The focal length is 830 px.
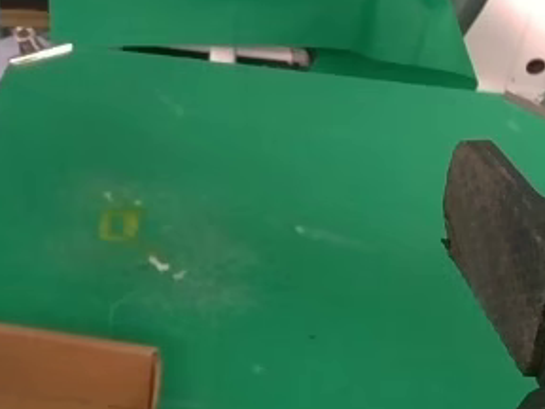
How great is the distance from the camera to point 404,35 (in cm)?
141.3

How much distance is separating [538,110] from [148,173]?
450 millimetres

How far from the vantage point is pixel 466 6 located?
6.634 ft

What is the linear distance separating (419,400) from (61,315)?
25.6 centimetres

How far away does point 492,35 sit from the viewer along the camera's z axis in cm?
209.5

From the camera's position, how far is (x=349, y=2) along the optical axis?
55.47 inches

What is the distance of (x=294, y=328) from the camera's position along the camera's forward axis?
63.4 centimetres

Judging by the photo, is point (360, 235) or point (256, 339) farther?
point (360, 235)

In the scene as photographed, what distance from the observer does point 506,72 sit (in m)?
2.14

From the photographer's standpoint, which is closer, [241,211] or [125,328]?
[125,328]

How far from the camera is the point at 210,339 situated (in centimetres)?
61.2

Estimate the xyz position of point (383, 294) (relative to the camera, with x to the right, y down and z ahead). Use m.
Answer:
(0.083, 0.069, 0.681)

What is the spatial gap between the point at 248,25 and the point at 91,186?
2.507 ft

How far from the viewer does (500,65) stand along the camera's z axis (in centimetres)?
213.1

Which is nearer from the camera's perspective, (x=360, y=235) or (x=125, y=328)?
(x=125, y=328)

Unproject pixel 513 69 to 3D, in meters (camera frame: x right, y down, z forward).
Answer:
(0.581, -0.338, 2.129)

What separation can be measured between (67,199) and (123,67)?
0.776ft

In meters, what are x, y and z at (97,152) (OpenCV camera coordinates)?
(-0.164, -0.048, 0.758)

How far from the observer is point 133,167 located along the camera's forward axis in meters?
0.75

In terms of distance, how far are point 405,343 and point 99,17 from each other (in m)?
0.94

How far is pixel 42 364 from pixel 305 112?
43.6 cm
